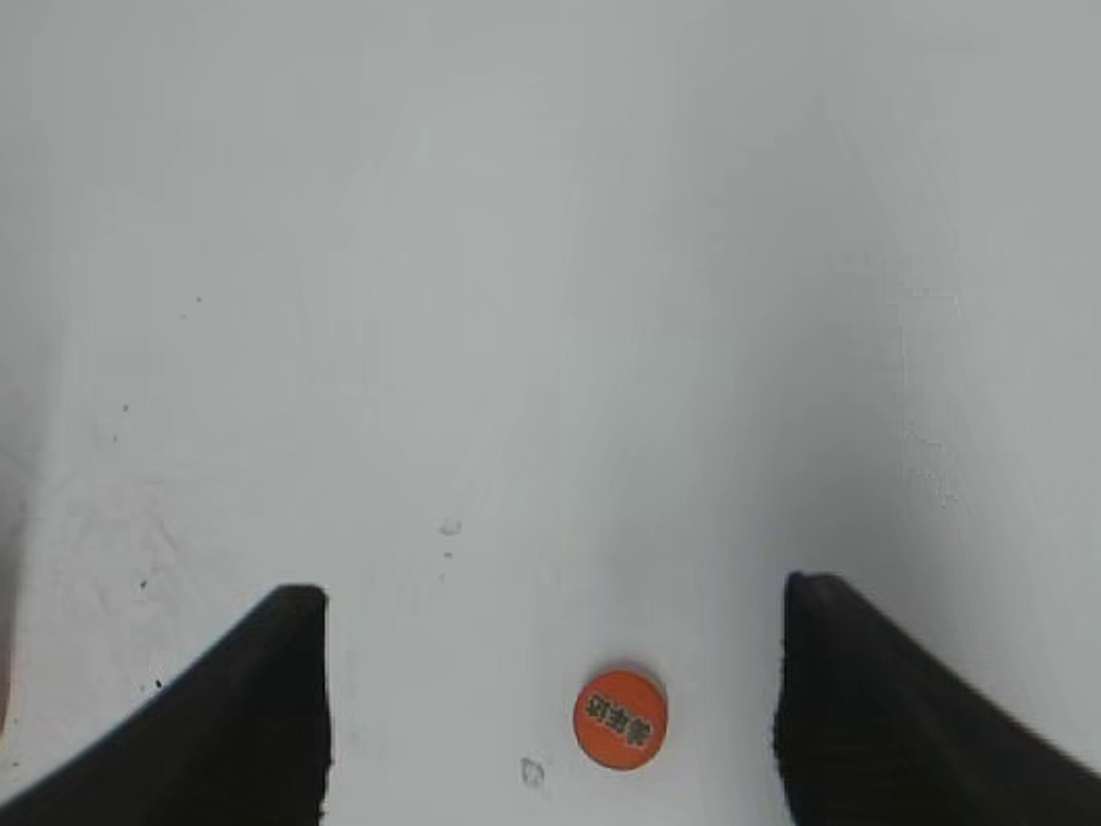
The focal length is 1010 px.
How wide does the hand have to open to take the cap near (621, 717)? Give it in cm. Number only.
2.9
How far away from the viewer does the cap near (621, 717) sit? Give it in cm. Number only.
30.5
